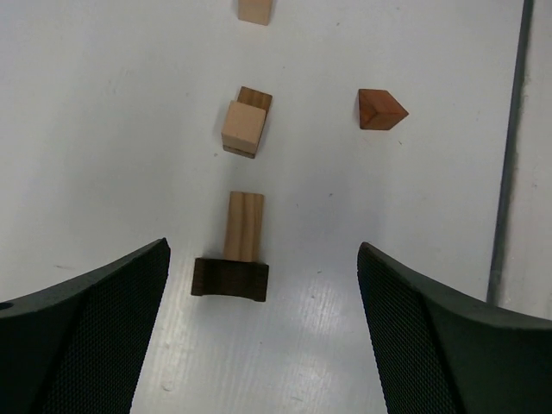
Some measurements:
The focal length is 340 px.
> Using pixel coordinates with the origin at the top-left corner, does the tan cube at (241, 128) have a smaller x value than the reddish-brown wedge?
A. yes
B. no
A. yes
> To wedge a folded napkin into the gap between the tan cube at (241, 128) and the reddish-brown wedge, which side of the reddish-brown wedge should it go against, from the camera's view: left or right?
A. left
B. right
A. left
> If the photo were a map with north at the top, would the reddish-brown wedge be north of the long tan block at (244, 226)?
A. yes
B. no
A. yes
